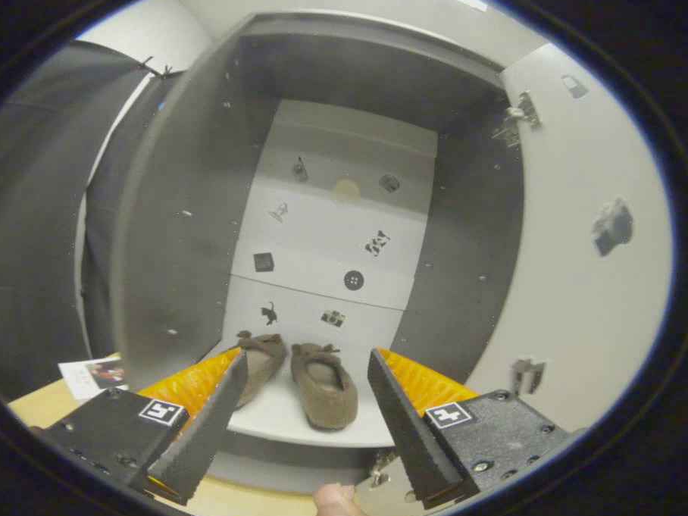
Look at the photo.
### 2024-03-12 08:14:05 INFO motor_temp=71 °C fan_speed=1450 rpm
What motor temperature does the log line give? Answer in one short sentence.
The motor temperature is 71 °C.

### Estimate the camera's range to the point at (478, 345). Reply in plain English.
The z-distance from the camera to the point at (478, 345) is 223mm.

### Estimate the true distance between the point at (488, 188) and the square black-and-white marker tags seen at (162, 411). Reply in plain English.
A string stretched from the point at (488, 188) to the square black-and-white marker tags seen at (162, 411) would measure 390mm.

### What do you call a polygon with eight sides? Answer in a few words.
An octagon

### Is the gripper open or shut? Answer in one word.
Open

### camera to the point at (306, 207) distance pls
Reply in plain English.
In camera coordinates, the point at (306, 207) has a depth of 447mm.

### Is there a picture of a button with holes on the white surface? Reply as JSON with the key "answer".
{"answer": "yes"}

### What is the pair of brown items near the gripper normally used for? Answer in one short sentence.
They are shoes, which are worn on the feet.

